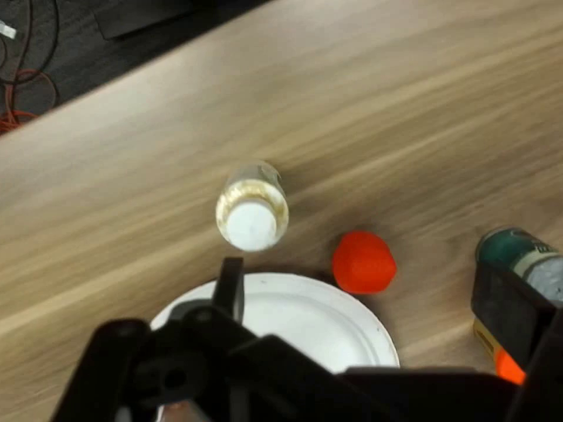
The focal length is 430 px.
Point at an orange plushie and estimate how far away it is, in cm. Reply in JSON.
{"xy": [364, 268], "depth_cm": 29.1}
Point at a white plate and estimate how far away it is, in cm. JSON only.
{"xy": [299, 309], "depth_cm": 34.3}
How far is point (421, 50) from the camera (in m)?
0.29
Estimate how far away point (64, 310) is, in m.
0.34
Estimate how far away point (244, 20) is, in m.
0.28
